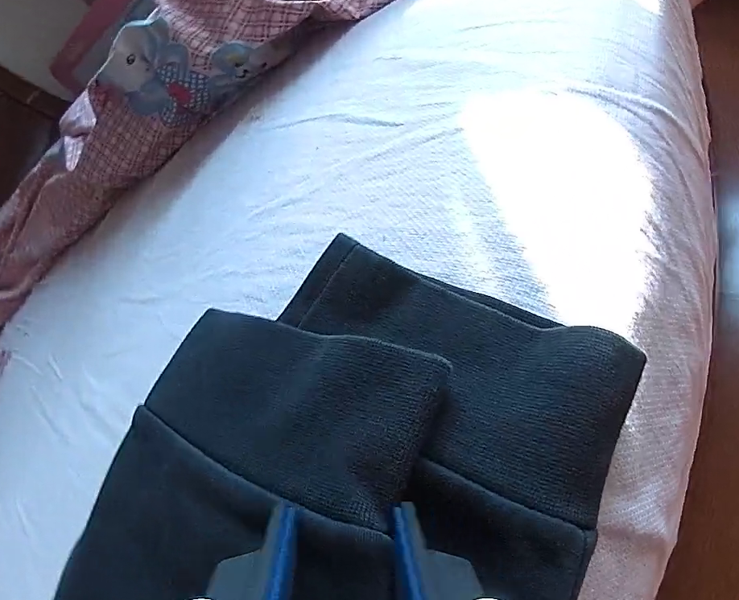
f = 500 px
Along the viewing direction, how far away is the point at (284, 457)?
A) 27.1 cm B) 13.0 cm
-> B) 13.0 cm
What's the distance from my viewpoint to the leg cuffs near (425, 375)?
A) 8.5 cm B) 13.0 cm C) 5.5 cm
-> B) 13.0 cm
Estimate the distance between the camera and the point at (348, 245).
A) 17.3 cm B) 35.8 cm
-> A) 17.3 cm
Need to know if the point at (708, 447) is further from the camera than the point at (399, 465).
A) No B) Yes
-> B) Yes
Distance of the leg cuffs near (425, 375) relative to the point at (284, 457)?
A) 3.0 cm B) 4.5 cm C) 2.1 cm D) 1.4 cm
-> B) 4.5 cm
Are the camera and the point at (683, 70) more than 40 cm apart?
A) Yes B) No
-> B) No
